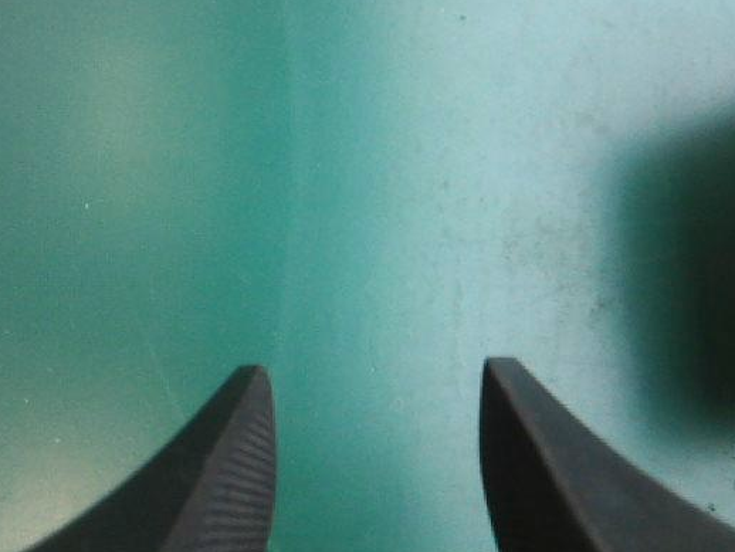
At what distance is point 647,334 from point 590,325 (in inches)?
0.89

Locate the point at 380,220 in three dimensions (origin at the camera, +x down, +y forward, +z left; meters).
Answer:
(-0.023, 0.295, -0.006)

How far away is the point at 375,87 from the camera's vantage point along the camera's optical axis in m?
0.313

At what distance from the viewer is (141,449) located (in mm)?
269

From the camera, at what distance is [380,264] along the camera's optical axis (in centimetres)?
29.0

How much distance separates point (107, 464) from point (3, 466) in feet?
0.123

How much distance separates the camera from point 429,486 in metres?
0.267

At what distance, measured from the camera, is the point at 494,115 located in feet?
1.018

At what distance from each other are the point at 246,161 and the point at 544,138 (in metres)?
0.131

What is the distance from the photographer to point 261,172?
300mm

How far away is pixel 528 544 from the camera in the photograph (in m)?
0.094

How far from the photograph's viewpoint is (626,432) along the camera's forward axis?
0.896 feet

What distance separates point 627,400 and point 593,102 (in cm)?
13.2

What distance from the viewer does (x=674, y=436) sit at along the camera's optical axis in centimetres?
27.3

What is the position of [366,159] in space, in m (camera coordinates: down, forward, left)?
(-0.051, 0.303, 0.000)

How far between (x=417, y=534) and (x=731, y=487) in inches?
4.64

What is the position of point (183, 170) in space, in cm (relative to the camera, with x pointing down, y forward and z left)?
(-4.5, 29.9, 7.9)

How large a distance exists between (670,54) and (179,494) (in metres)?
0.316
